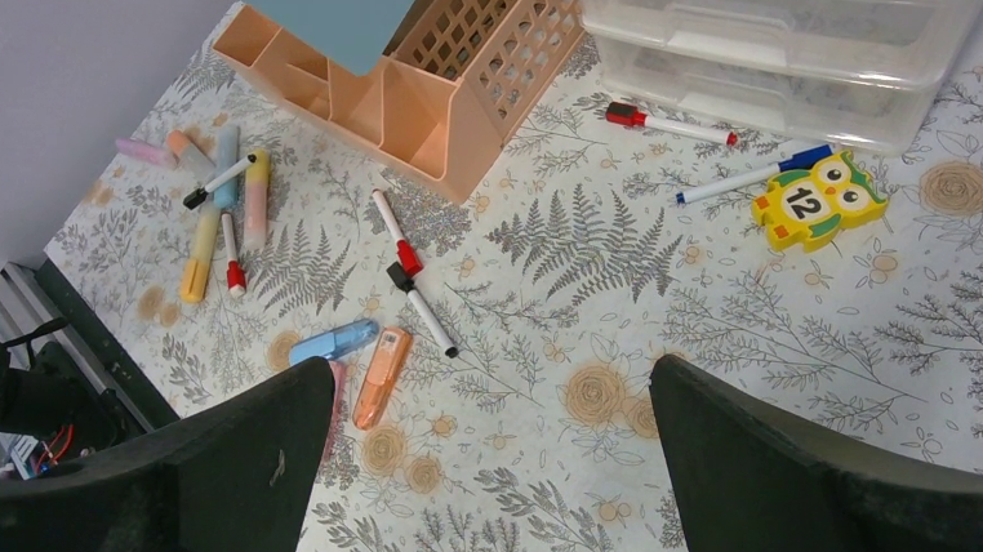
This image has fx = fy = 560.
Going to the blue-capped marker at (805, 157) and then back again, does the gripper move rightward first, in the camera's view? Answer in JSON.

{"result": "yes"}

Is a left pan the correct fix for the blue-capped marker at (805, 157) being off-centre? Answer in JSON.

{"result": "no"}

